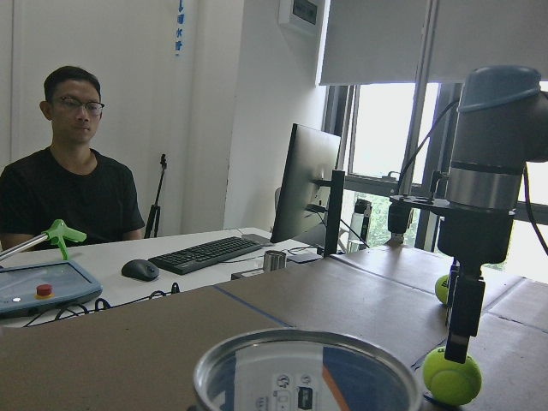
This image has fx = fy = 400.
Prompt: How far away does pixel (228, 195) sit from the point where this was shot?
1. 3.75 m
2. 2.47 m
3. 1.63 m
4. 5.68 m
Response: 2. 2.47 m

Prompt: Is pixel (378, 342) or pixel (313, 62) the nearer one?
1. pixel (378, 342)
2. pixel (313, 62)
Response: 1. pixel (378, 342)

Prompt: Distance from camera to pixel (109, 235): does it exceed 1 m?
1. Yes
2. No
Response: 1. Yes

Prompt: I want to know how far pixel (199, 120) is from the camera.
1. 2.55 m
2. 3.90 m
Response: 1. 2.55 m

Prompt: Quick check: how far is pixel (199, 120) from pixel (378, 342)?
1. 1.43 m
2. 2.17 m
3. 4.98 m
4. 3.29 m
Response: 2. 2.17 m

